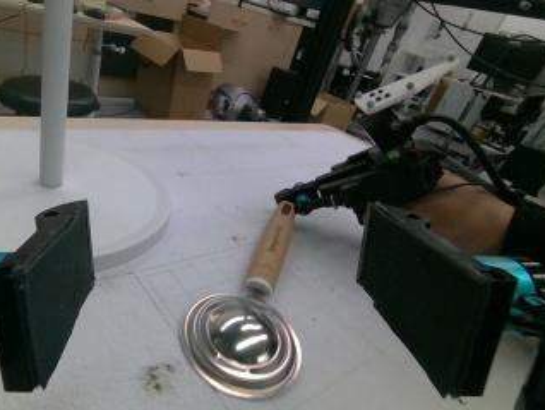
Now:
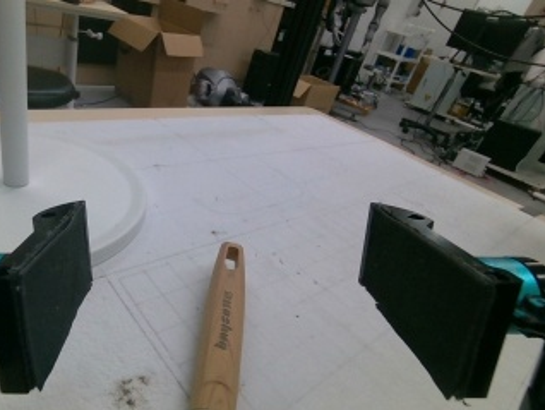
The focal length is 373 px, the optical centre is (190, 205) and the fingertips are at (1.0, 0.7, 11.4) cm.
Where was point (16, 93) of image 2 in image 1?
[58, 100]
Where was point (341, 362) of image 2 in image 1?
[356, 365]
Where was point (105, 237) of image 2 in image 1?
[133, 236]
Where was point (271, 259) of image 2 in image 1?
[289, 266]
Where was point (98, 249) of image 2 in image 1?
[126, 247]
